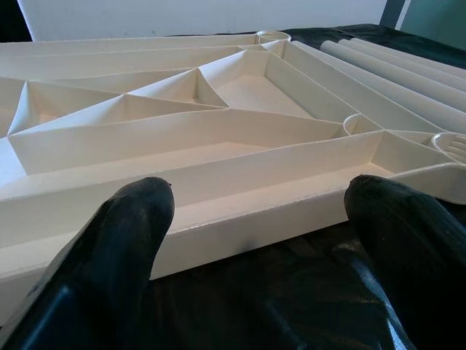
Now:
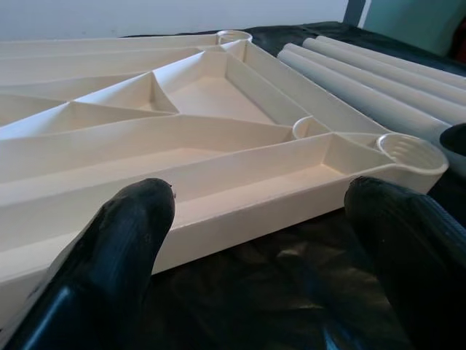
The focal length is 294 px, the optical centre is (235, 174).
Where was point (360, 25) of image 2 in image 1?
[397, 28]
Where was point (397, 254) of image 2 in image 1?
on the gripper
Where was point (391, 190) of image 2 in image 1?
on the gripper
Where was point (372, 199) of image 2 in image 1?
on the gripper
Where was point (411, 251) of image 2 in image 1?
on the gripper
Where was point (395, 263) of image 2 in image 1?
on the gripper
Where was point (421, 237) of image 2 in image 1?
on the gripper
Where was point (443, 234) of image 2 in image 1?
on the gripper
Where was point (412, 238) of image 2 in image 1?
on the gripper
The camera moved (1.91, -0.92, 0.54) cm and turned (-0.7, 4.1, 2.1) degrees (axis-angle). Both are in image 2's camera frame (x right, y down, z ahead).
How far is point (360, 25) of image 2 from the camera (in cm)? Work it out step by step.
Same point in image 1: (397, 28)
Lens distortion: small
With the camera's turn undone = (397, 28) rotated by (0.7, -4.1, -2.1) degrees = (366, 23)
Parallax in x = 366 − 360 = 6 px, too small to triangulate
Depth by eye ≈ 84.9 cm
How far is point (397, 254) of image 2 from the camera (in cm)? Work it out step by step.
Same point in image 1: it moves with the camera, so can't triangulate
Depth by eye ≈ 7.4 cm
